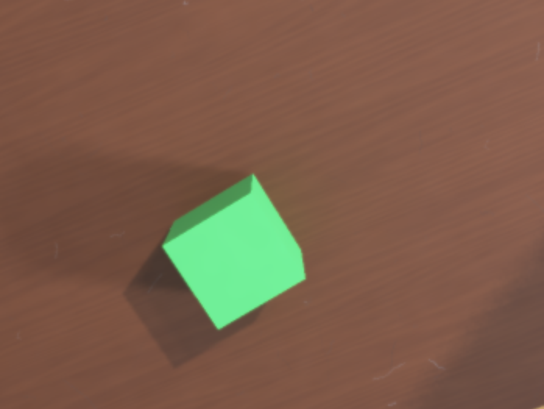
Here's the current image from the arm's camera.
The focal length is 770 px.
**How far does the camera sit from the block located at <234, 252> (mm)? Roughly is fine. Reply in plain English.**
About 349mm from the camera.

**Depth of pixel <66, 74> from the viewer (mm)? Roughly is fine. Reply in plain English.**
It's 378mm away.

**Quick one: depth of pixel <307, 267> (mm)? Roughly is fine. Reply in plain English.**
401mm or so.

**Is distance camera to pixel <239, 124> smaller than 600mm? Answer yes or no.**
Yes.

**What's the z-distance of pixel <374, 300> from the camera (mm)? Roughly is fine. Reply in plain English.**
Estimated at 405mm.

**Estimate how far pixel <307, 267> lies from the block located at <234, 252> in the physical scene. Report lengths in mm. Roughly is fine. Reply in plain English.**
They're about 64mm apart.

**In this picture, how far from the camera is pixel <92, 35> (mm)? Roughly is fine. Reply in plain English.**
Roughly 374mm.

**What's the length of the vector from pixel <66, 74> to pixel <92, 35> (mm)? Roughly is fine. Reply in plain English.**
The distance is about 23mm.

